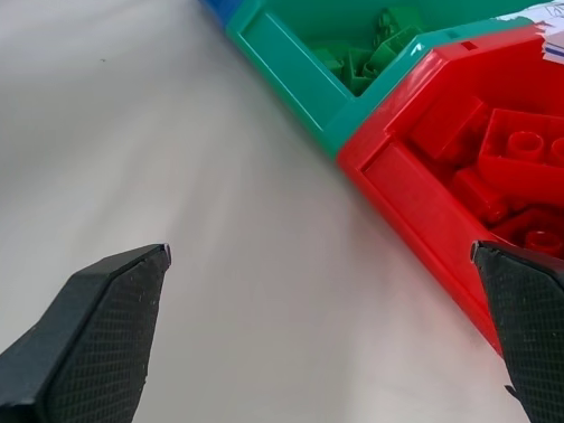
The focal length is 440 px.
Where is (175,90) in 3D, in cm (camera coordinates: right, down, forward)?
(-6.9, -7.8, 29.0)

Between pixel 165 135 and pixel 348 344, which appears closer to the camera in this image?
pixel 348 344

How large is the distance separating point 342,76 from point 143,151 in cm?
12.6

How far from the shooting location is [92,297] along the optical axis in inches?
2.75

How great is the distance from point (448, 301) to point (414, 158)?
6.8 cm

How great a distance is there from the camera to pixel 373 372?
0.581 feet

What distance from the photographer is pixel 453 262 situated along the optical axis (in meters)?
0.185

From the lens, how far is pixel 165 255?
9.8cm

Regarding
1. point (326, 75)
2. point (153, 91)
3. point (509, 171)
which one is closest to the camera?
point (509, 171)

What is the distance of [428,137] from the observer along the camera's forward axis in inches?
8.01

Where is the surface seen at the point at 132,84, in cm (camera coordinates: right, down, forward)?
(-9.6, -8.2, 29.2)

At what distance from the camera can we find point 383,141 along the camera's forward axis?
0.663 ft

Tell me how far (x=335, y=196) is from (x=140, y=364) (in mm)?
167

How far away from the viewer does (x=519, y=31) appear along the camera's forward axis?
0.699 feet

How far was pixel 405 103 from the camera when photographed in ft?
0.649

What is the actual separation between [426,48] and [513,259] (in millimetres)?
140

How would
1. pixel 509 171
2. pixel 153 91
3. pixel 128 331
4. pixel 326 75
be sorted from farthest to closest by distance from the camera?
pixel 153 91 > pixel 326 75 > pixel 509 171 > pixel 128 331

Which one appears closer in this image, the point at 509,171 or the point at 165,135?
the point at 509,171

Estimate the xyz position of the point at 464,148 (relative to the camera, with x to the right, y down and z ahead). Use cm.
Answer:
(8.5, -2.9, 20.1)

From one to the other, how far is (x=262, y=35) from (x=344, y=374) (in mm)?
187

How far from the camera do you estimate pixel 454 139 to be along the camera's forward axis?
7.79 inches

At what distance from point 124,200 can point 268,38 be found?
0.390 feet
